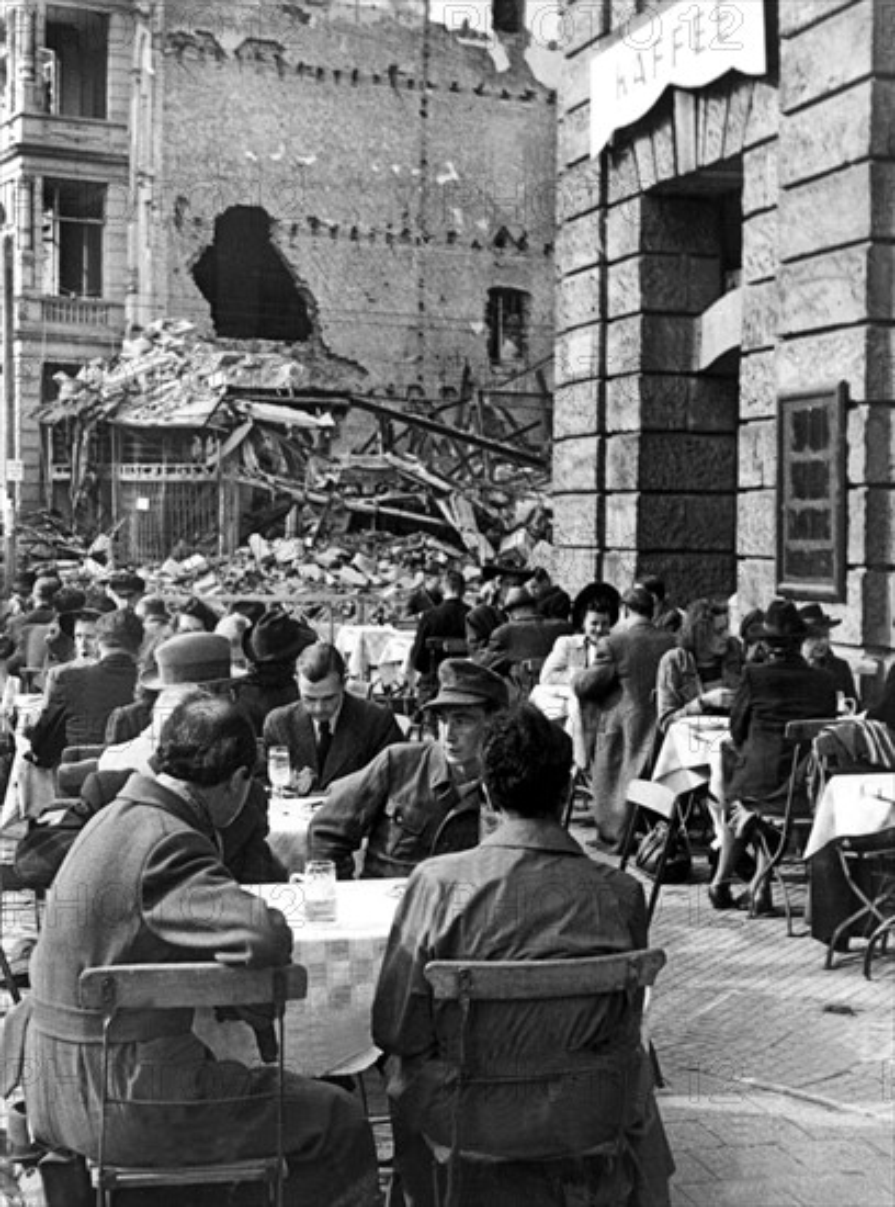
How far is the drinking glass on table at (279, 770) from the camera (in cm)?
671.1
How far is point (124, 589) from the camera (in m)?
11.82
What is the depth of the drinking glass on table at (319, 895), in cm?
481.6
